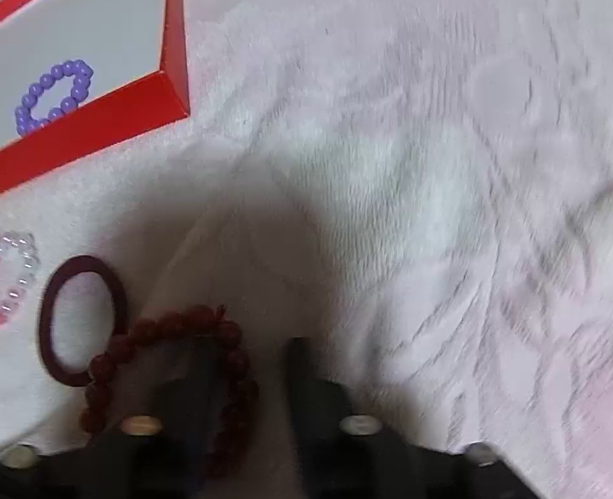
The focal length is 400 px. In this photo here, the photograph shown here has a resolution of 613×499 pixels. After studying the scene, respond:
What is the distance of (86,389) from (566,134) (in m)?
0.218

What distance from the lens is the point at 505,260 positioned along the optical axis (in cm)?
12.8

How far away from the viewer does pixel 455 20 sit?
0.183 m

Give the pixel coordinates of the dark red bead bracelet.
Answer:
(172, 322)

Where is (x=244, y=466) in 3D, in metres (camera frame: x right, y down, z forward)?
(-0.017, 0.068, 0.112)

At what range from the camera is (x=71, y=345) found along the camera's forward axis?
0.135m

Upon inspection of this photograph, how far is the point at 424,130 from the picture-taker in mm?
154

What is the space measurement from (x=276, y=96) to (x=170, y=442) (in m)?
0.147

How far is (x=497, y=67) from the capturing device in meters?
0.165

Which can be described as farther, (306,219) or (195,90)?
(195,90)

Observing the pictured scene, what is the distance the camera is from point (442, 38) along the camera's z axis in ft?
0.583

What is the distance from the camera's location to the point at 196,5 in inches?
8.47

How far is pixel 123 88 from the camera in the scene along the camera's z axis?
146mm

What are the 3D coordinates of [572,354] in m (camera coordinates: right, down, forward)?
(0.092, 0.035, 0.113)

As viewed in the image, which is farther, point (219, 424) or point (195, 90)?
point (195, 90)

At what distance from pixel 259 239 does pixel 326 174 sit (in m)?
0.036

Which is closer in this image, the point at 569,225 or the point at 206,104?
the point at 569,225

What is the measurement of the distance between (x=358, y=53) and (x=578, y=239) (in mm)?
130
